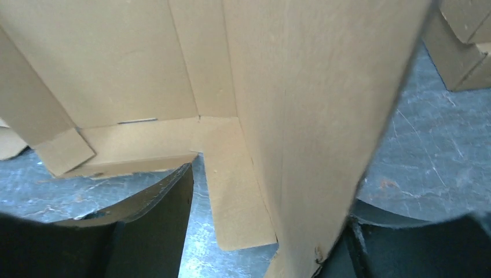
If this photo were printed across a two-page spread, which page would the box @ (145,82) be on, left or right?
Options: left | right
left
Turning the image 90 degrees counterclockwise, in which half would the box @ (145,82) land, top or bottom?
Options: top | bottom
bottom
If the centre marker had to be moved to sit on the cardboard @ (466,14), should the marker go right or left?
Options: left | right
right
